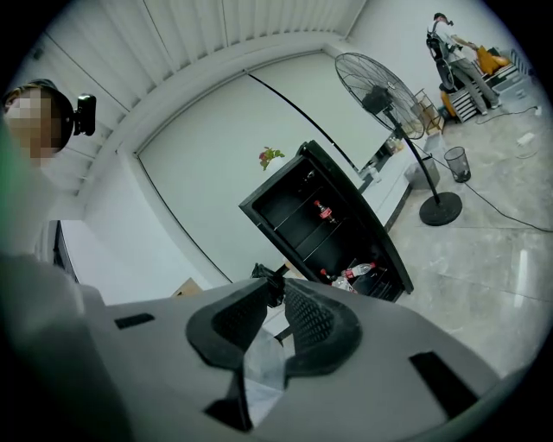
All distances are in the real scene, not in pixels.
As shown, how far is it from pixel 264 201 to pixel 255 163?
2.548ft

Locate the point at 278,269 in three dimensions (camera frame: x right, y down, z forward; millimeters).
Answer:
(20, 516, 1220)

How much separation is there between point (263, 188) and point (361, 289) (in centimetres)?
83.7

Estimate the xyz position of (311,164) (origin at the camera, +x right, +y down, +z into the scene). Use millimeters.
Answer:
(154, -233, 540)

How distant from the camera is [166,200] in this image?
1.103 metres

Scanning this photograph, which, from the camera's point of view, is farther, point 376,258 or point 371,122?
point 371,122

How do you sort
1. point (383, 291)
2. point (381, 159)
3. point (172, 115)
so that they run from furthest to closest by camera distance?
point (381, 159) → point (172, 115) → point (383, 291)

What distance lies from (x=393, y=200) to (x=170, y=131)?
2.660m

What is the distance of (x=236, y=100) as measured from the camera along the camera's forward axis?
46.43 inches

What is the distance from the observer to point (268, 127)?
3.930ft

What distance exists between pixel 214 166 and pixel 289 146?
76.8 centimetres

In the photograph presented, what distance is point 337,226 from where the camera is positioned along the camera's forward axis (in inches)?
24.65

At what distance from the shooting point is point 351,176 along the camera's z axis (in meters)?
1.278

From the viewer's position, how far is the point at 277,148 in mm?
1200

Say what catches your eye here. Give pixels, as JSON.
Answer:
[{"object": "fridge", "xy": [328, 225]}]

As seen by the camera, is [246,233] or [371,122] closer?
[246,233]

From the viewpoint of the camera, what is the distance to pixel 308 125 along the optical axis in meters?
1.242

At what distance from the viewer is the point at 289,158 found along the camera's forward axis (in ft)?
3.957
